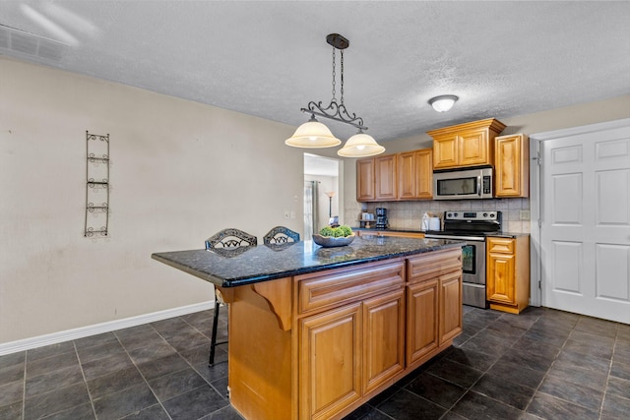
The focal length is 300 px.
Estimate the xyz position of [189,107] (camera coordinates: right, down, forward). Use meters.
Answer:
(-1.47, -1.20, 3.53)

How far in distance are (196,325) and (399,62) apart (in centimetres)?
317

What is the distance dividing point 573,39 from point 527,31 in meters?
0.41

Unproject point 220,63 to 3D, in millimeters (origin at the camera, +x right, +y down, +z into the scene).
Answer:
(-816, -1273, 2613)

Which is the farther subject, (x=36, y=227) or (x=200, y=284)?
(x=200, y=284)

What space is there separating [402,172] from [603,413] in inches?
142

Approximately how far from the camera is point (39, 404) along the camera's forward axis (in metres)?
1.83

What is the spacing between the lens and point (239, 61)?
2.57 meters

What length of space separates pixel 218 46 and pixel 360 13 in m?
1.13

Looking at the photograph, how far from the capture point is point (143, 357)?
7.93ft

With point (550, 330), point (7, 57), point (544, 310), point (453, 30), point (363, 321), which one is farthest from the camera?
point (544, 310)

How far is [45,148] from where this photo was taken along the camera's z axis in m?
2.68

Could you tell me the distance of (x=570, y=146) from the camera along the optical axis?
3.52 m

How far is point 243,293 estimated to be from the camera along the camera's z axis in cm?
169

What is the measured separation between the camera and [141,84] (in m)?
3.05

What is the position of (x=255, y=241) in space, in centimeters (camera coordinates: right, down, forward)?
(-52, 27, 261)

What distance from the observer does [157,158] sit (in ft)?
10.8

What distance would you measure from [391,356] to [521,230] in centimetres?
301

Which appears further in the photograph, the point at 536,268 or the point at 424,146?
the point at 424,146

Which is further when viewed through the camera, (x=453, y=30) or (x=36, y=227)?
(x=36, y=227)

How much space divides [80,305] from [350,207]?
4284 millimetres

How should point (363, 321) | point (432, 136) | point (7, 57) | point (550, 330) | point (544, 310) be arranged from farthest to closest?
point (432, 136) → point (544, 310) → point (550, 330) → point (7, 57) → point (363, 321)

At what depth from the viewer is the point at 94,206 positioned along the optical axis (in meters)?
2.91
